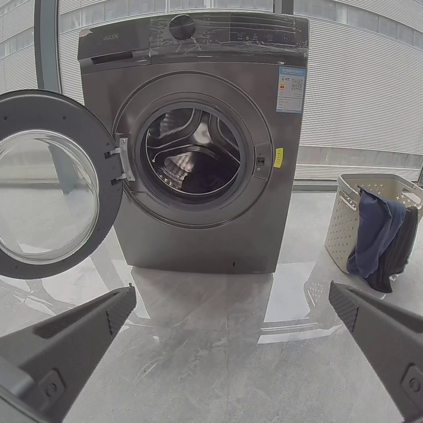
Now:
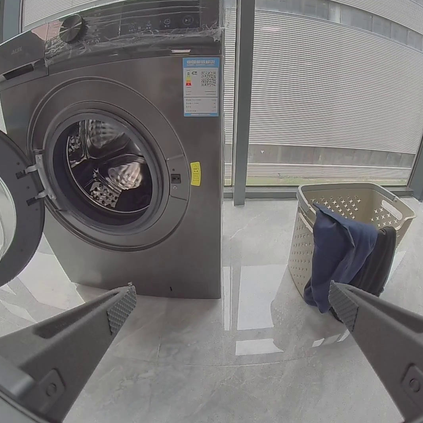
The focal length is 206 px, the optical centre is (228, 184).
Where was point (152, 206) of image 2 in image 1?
[234, 186]
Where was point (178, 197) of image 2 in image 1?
[259, 178]
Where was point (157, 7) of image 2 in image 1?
[261, 23]
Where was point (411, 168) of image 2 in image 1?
[420, 167]
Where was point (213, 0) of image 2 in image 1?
[304, 25]
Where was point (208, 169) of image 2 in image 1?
[288, 154]
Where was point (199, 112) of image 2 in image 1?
[288, 109]
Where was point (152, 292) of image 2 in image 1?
[212, 270]
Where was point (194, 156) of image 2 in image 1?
[279, 143]
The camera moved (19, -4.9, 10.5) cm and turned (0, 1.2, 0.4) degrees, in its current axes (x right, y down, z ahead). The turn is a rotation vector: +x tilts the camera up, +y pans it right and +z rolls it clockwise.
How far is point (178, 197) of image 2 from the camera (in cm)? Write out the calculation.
In image 1: (259, 178)
Lens distortion: small
Corrected for the turn = (259, 178) rotated by (0, -1.2, -0.4) degrees = (255, 178)
Shift in x = 255 - 178 = 77 px
Pixels from centre = 255 - 228 = 27 px
Depth = (focal length · move right - pixels from centre · move ahead) / shift = (206 · 19 - 27 · 10.5) / 77 = (3914 - 283.5) / 77 = 3630.5 / 77 = 47.1 cm
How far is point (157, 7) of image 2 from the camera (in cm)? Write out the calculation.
In image 1: (261, 23)
Lens distortion: too large to triangulate
Depth ≈ 28.6 cm
